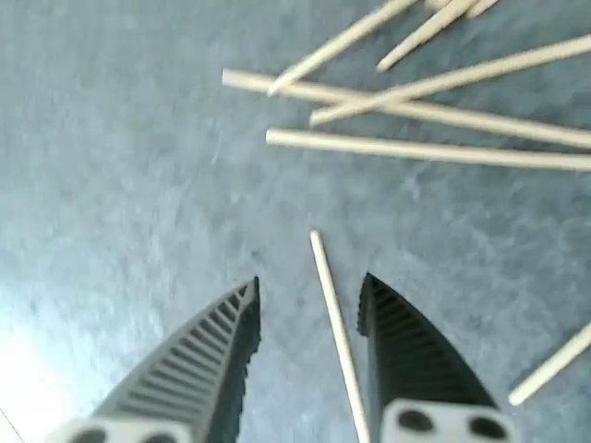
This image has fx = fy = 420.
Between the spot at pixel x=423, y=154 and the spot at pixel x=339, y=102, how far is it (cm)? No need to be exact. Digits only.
5
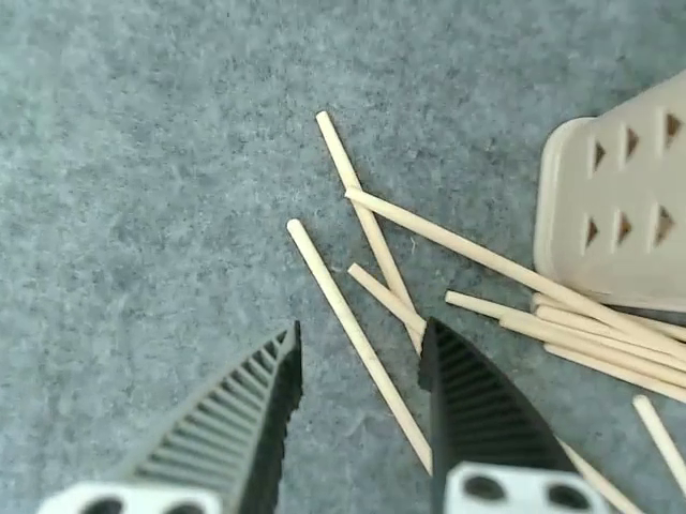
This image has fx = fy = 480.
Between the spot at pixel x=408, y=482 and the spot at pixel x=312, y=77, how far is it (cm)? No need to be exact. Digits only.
16
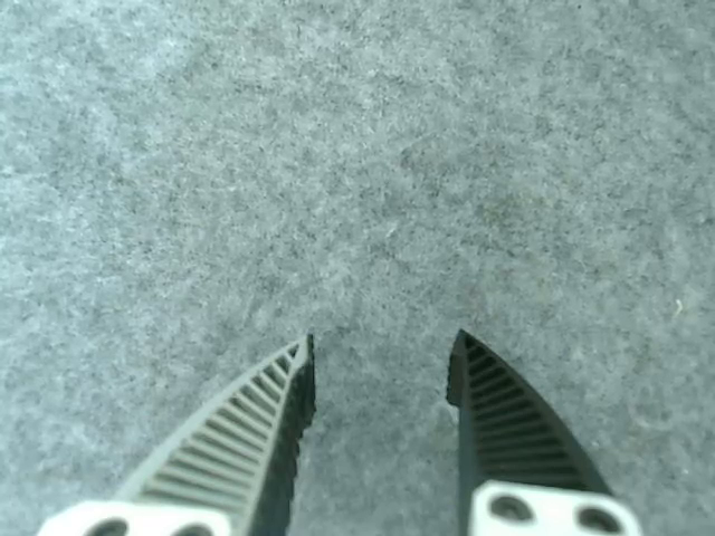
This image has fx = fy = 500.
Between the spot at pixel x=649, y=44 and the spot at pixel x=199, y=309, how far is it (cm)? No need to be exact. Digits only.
18
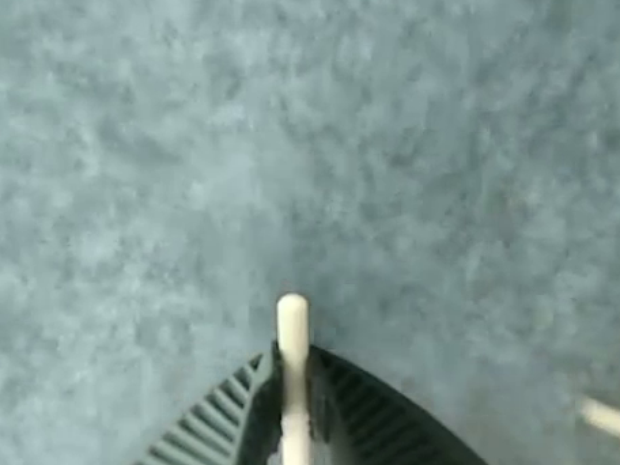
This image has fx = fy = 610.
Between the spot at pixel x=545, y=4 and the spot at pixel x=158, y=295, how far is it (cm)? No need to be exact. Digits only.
9
